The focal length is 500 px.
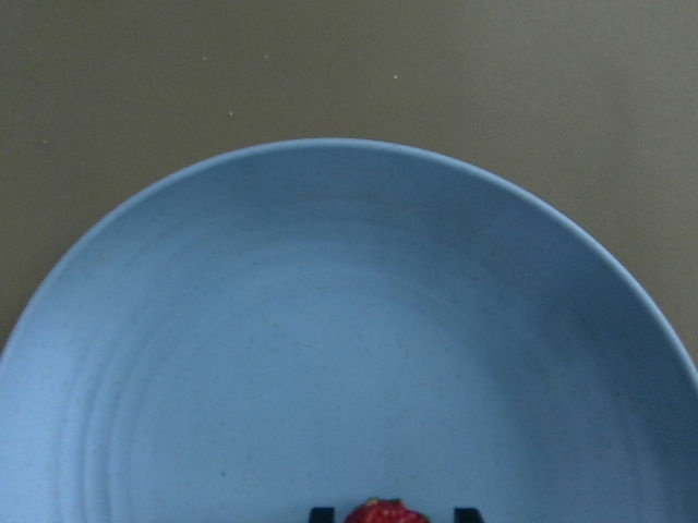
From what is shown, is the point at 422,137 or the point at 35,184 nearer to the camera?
the point at 422,137

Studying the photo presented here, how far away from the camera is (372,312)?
166 mm

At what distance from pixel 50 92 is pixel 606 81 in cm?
20.4

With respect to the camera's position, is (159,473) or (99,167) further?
(99,167)

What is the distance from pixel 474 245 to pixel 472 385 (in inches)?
1.76

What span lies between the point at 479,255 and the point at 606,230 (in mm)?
45

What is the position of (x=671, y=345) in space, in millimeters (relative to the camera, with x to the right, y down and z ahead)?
(89, 24, 139)

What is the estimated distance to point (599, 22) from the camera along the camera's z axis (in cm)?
16.7

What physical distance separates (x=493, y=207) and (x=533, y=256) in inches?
0.76

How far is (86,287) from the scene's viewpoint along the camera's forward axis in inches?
6.17

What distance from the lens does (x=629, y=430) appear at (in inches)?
5.73

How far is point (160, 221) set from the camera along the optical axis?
156 mm

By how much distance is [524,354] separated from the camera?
0.516 feet

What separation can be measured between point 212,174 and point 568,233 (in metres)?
0.106

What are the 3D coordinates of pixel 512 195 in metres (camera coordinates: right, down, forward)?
(0.047, -0.019, 0.146)

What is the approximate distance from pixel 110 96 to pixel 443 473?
0.594 ft

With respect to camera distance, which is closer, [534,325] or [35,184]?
[534,325]

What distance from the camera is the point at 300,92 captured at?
0.595 ft

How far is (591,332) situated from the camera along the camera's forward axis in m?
0.149

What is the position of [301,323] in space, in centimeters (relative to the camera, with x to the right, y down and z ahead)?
(-1.6, 2.1, 17.0)

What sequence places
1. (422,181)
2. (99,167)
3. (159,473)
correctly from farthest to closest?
(99,167), (159,473), (422,181)

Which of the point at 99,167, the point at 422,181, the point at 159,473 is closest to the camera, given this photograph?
the point at 422,181

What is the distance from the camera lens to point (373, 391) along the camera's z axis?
165mm
